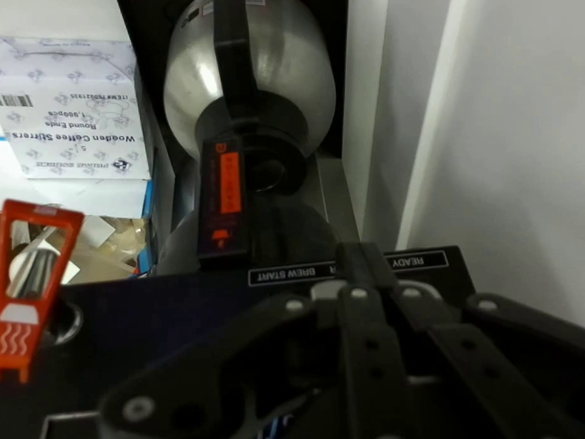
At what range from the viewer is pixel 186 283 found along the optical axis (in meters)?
0.210

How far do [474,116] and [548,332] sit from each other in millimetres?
258

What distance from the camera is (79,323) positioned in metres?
0.197

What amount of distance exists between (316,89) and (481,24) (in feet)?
0.491

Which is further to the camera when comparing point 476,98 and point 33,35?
point 33,35

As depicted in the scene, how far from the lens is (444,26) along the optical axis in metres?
0.345

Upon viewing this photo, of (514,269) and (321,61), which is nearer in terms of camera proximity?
(514,269)

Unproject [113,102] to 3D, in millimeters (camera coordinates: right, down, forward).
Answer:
(-181, -118, 459)

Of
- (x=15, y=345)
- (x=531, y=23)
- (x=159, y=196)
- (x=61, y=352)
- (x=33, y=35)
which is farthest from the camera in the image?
(x=159, y=196)

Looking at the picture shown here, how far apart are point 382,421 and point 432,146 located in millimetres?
386

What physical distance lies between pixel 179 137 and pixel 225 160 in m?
0.213

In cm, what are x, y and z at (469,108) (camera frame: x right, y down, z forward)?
(12.9, -8.1, 34.6)

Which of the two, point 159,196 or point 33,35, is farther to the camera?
point 159,196

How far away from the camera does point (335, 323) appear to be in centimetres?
12.2

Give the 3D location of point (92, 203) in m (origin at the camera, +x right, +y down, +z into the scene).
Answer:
(-0.236, -0.019, 0.536)

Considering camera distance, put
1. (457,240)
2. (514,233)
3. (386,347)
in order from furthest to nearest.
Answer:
(457,240)
(514,233)
(386,347)

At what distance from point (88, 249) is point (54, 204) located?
17.4 centimetres

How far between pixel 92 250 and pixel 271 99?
461mm

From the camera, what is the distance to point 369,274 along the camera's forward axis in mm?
143

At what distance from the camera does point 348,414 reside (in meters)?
0.077

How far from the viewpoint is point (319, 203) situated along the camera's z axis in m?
0.504

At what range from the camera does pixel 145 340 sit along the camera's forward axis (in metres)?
0.194

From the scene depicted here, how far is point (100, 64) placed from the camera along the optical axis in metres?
0.449
